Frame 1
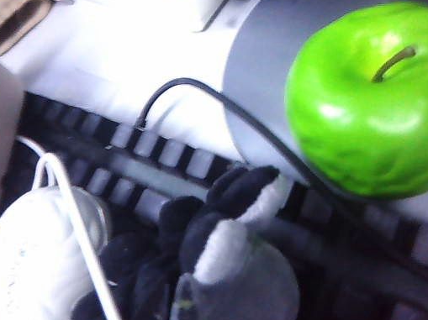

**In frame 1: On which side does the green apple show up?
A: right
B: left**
A: right

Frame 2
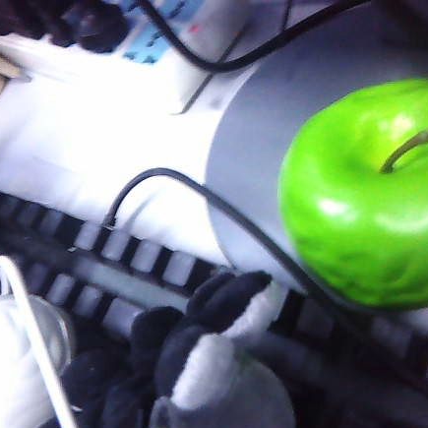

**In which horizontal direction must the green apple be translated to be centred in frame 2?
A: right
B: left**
B: left

